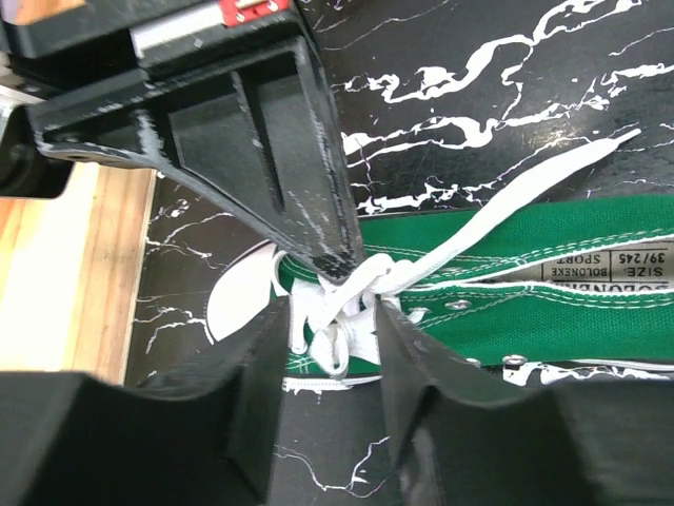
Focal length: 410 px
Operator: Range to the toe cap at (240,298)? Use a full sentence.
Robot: Along the camera's viewing axis, the toe cap at (240,298) is 0.227 m out.
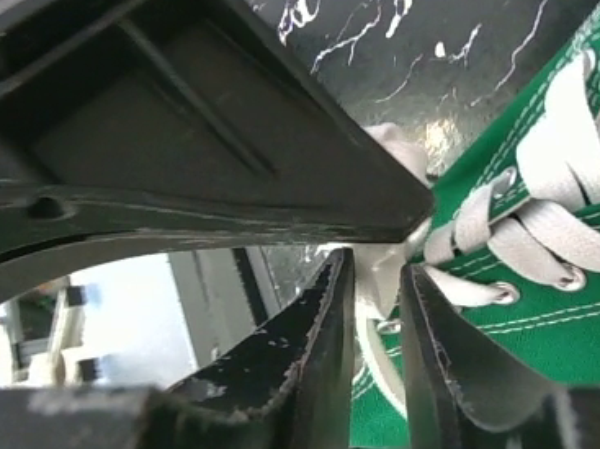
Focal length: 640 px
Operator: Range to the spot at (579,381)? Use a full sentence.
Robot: Along the camera's viewing axis, the spot at (579,381) is 0.165 m out.
